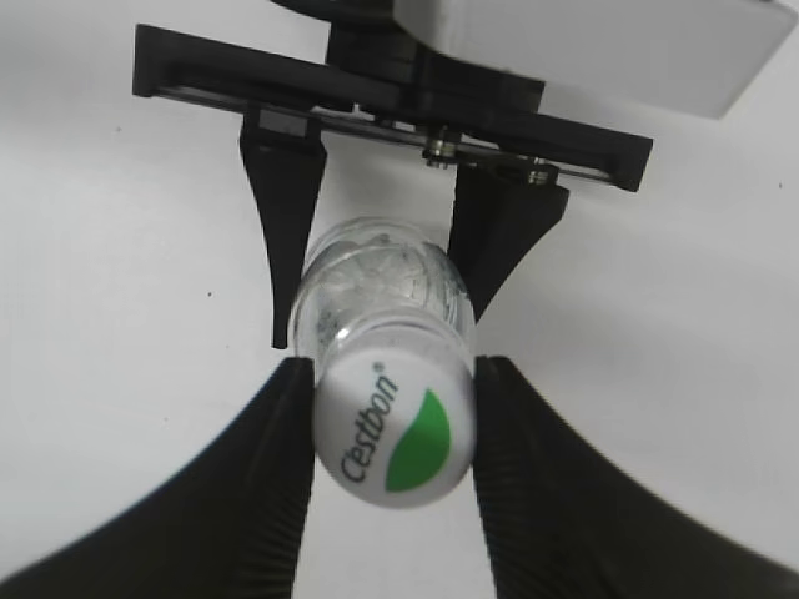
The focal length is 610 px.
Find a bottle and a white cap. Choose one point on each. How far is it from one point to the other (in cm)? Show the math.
Bottle: at (383, 315), depth ≈ 12.1 cm
White cap: at (395, 424), depth ≈ 10.6 cm
Offset across the image ≈ 1.8 cm
Depth offset = 12.1 − 10.6 = 1.5 cm
Straight-line distance = √(offset across the image² + depth offset²) = √(1.8² + 1.5²) = 2.3 cm
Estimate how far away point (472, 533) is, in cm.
31.5
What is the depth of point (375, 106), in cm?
16.3
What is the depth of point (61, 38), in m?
0.26
